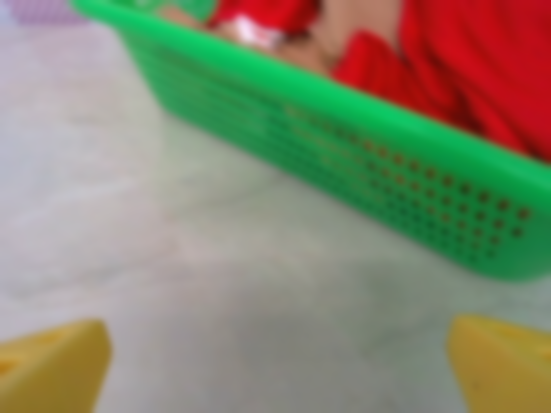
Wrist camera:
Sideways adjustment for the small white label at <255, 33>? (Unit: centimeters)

1.1 centimetres to the left

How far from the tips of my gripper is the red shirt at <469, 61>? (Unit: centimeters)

approx. 14.8 centimetres

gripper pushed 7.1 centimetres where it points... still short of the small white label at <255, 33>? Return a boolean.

true

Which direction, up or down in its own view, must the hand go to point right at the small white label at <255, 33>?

up

